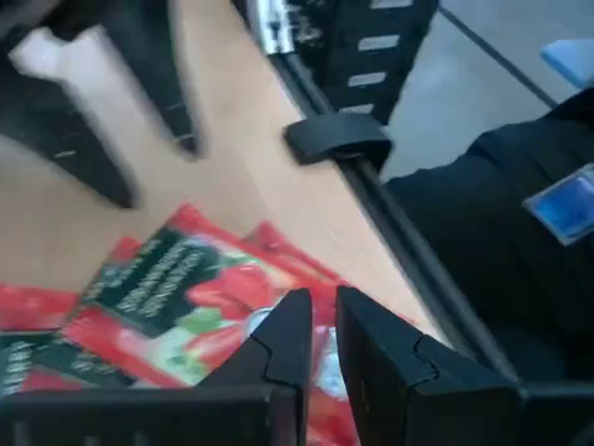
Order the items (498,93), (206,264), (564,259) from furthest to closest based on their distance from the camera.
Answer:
1. (498,93)
2. (564,259)
3. (206,264)

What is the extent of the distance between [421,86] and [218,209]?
172.0cm

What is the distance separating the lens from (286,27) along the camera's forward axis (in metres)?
0.271

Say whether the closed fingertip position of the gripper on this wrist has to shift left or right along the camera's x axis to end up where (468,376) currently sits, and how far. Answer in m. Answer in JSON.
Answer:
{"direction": "right", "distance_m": 0.019}

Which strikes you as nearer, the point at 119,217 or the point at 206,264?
the point at 206,264

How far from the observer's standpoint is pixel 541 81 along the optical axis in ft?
5.991

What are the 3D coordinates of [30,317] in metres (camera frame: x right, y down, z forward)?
(-0.088, 0.031, 0.128)

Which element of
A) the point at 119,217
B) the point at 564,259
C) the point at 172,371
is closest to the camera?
the point at 172,371

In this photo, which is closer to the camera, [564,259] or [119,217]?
[119,217]

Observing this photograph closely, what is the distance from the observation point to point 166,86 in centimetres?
13.8

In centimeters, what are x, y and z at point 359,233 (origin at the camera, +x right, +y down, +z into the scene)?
(2.9, 0.5, 18.7)

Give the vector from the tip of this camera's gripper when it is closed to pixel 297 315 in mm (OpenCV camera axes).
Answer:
(-6, -1, -24)

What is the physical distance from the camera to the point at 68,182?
0.596ft

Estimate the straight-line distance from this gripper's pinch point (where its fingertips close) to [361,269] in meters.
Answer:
0.069

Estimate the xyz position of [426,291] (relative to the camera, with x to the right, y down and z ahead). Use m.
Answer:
(0.056, 0.030, 0.175)

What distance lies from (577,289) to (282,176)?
1.322 feet

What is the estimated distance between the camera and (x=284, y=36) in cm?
27.0

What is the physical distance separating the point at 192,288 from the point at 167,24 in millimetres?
95

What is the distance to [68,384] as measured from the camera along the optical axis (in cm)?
11.4

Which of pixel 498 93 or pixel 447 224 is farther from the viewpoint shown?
pixel 498 93

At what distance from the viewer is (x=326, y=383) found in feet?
0.433

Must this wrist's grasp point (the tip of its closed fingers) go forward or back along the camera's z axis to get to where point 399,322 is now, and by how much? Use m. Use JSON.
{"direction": "back", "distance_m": 0.029}

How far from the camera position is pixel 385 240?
18.9cm

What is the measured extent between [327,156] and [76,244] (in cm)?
12.5

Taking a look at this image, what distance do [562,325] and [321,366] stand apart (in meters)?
0.421

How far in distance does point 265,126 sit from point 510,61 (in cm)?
209.7

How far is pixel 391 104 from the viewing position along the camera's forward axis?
49.5 cm
